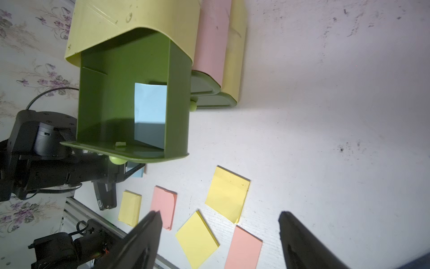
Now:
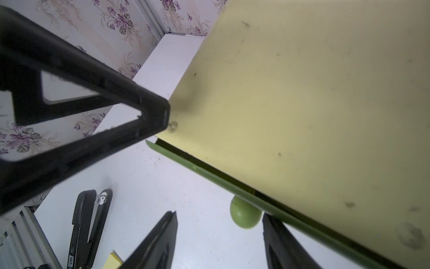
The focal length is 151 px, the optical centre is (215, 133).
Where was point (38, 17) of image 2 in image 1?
[4, 51]
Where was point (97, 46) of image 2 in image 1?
[60, 58]
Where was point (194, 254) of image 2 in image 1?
[170, 163]
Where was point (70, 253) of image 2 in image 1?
[98, 199]
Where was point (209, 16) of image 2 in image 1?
out of view
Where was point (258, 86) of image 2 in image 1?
out of view
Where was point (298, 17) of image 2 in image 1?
out of view
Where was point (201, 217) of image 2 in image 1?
hidden
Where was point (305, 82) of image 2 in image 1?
out of view
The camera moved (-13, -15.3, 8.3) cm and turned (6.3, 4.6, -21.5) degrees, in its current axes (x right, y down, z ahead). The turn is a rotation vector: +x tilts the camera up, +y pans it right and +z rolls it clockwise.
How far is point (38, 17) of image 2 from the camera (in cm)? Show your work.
Match in image 1: (4, 51)
Lens distortion: small, but non-square pixels can throw off triangulation
Estimated depth ≈ 37.1 cm
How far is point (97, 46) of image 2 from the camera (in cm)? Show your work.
Match in image 1: (60, 58)
Lens distortion: small, but non-square pixels can throw off triangulation
Estimated depth ≈ 48.3 cm
